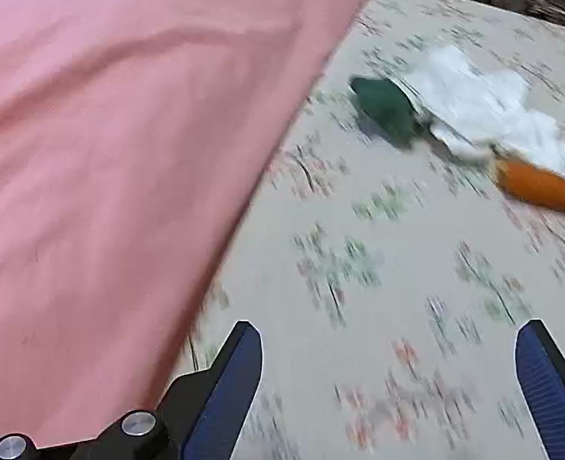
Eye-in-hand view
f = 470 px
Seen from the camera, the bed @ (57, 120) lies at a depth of 22.1 centimetres.
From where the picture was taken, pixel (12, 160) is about 20.5 centimetres away.
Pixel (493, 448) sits 16.2 centimetres from the camera.
